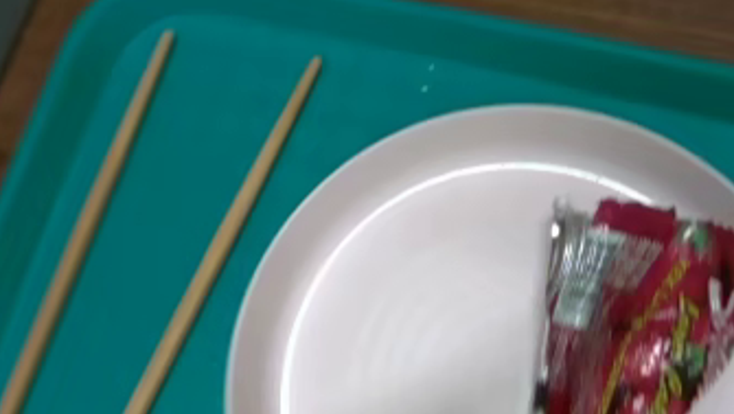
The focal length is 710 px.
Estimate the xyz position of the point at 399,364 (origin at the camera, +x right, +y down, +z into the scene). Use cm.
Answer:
(1.1, 5.4, 23.9)

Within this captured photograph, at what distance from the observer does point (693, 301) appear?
0.648 ft

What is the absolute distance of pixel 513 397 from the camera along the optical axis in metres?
0.229

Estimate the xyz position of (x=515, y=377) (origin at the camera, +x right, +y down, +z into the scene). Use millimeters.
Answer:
(50, 57, 231)

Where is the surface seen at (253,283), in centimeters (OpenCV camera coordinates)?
(-3.8, 2.6, 24.1)

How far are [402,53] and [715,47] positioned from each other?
0.115m

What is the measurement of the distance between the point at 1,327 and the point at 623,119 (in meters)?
0.247

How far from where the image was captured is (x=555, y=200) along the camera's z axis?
0.791 ft

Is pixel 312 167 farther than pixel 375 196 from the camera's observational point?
Yes

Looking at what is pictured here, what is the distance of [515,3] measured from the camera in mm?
282

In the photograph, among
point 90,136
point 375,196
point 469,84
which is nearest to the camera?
point 375,196

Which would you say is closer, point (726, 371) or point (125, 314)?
point (726, 371)

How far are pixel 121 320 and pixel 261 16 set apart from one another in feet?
0.432

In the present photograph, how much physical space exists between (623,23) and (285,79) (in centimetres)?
13.1

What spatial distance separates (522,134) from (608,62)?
42 mm

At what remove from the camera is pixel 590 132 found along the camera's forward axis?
0.771 feet

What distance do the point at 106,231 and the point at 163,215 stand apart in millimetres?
24

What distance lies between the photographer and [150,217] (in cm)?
27.9

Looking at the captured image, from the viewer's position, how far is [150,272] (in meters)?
0.272

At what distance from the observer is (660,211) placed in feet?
0.701

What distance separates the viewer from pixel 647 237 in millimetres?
212

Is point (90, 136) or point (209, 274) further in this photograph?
point (90, 136)

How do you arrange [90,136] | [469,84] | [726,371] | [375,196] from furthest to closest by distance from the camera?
[90,136], [469,84], [375,196], [726,371]
